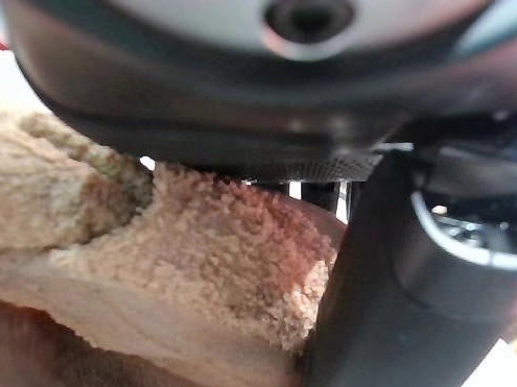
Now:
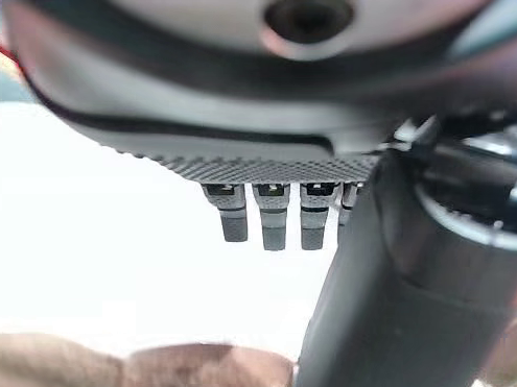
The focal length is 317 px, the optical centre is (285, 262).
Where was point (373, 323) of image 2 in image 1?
on the gripper
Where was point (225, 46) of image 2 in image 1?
on the gripper
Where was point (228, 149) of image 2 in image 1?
on the gripper
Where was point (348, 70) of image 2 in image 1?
on the gripper
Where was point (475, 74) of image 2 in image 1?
on the gripper
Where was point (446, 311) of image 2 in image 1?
on the gripper
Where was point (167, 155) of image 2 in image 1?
on the gripper
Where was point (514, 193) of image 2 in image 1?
on the gripper
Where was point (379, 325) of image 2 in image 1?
on the gripper
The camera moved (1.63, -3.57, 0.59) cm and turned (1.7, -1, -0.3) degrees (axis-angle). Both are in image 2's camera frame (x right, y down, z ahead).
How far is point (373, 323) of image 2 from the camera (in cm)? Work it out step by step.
Match in image 1: it moves with the camera, so can't triangulate
Depth by eye ≈ 6.8 cm
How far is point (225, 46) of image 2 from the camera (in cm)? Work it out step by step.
Match in image 1: it moves with the camera, so can't triangulate
Depth by eye ≈ 4.2 cm
